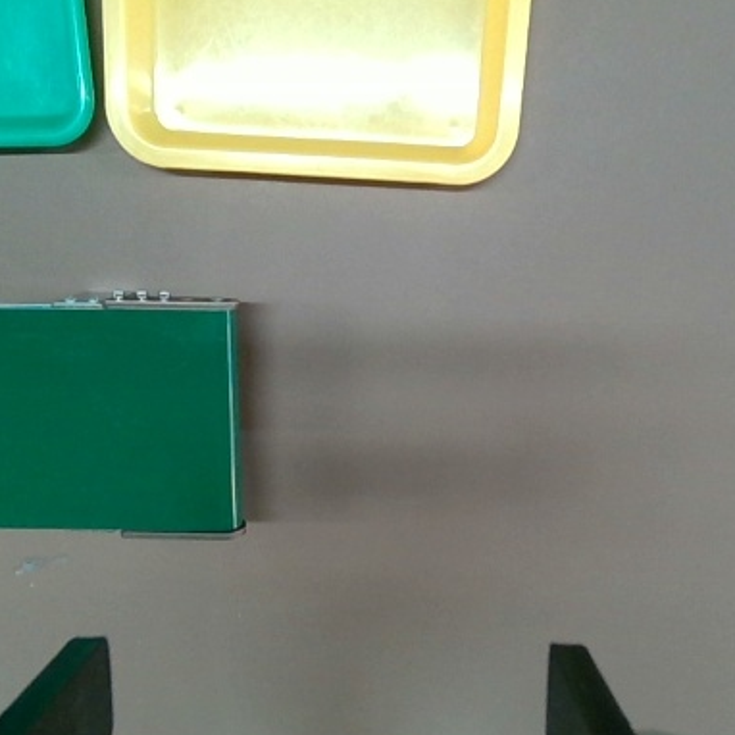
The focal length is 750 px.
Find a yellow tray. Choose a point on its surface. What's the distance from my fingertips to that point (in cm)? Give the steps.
Where the fingertips would meet: at (336, 661), depth ≈ 16.4 cm
Yellow tray: at (331, 50), depth ≈ 49.1 cm
Ahead = object depth - fingertip depth = 49.1 - 16.4 = 32.7 cm
Right of the fingertips ≈ -2.5 cm
Down from the fingertips ≈ -28.4 cm
Straight-line distance = √(ahead² + right² + down²) = √(32.7² + (-2.5)² + (-28.4)²) = 43.4 cm
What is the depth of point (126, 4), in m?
0.46
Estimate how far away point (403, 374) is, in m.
0.55
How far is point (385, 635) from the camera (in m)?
0.60
